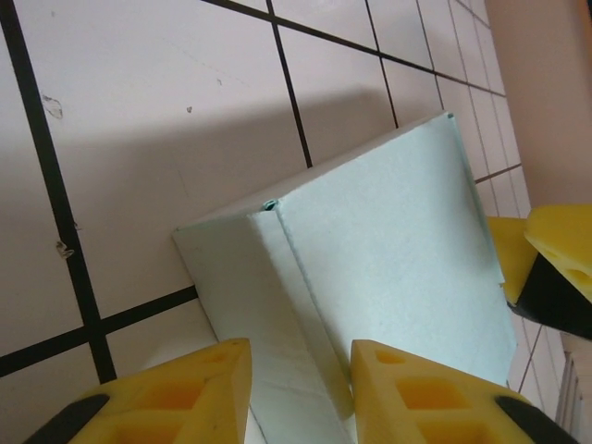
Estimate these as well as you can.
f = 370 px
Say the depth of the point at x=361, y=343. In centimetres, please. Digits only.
8.7
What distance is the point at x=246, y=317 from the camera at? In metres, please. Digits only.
0.099
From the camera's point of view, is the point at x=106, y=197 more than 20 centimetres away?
No.
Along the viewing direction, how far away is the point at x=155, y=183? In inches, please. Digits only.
4.2
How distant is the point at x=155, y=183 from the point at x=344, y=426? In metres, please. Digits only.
0.083
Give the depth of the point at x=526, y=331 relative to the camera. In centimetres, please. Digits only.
39.5
